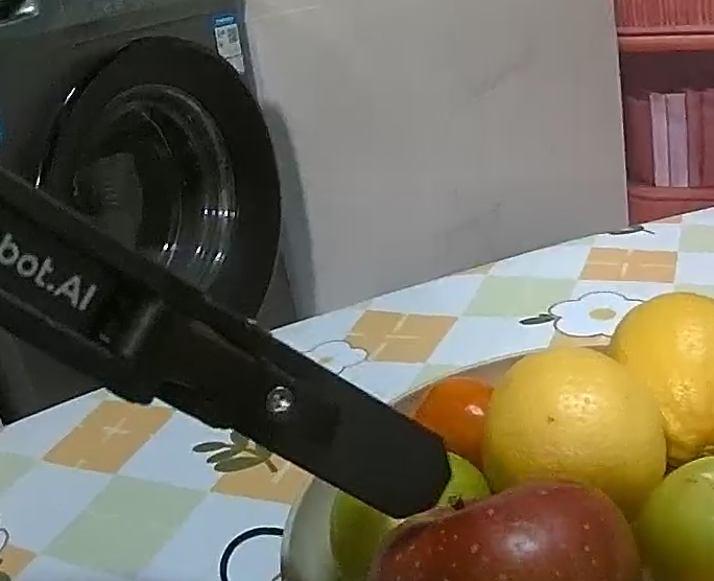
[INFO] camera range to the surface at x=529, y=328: 37.7 cm.
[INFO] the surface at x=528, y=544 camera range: 11.5 cm.
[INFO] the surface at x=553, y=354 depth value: 22.1 cm.
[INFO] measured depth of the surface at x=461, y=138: 117.2 cm.
